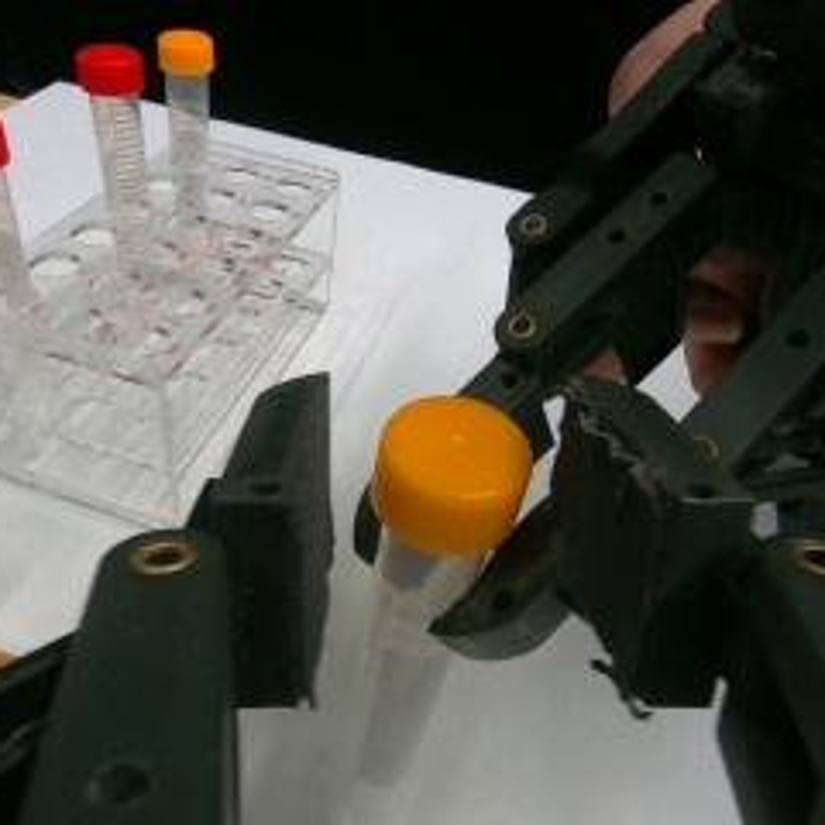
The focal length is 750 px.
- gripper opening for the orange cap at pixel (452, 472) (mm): 19
